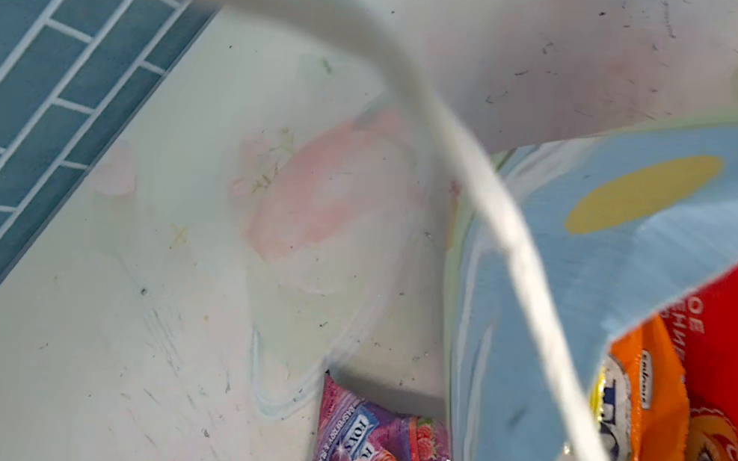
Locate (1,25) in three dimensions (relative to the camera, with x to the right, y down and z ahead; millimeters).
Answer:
(-261, -143, 447)

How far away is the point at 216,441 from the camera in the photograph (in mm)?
470

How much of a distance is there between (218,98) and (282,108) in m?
0.067

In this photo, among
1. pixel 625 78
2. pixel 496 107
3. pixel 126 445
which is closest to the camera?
pixel 625 78

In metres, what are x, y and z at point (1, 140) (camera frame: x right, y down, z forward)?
(-0.304, -0.073, 0.519)

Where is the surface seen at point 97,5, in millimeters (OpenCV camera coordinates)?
(-211, -171, 472)

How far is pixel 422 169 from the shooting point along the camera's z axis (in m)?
0.400

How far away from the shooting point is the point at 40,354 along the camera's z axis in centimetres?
57.1

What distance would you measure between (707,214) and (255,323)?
422 millimetres

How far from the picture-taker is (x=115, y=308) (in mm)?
532

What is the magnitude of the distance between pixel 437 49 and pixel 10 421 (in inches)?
20.94

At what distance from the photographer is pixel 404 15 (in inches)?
16.43

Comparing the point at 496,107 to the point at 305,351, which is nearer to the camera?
the point at 496,107

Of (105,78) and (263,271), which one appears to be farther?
(105,78)

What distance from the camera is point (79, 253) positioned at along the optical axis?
21.95 inches

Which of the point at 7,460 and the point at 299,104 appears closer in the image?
the point at 299,104

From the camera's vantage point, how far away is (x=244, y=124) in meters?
0.481

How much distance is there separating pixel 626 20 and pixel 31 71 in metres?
0.476

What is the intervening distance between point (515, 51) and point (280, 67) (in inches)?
8.22

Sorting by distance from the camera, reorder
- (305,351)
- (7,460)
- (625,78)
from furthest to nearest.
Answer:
(7,460) > (305,351) > (625,78)

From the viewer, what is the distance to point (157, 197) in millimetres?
519

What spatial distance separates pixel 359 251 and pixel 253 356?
127 mm

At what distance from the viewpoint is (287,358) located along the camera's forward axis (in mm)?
444
